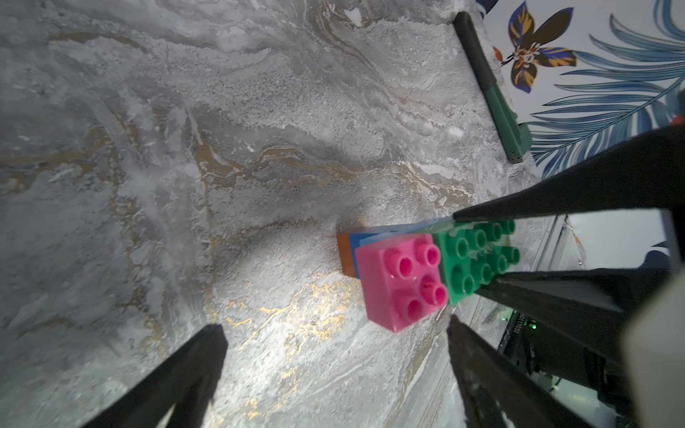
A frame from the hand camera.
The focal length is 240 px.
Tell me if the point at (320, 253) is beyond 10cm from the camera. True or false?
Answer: True.
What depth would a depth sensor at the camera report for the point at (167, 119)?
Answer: 14.1cm.
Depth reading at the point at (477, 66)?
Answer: 33.9cm.
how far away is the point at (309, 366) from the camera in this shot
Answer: 16.9cm.
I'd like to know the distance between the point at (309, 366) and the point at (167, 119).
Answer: 17.6cm.
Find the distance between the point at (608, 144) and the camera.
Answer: 41.3cm.
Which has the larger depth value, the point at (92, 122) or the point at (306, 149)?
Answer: The point at (306, 149).
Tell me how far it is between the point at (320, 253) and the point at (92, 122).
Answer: 14.8cm.
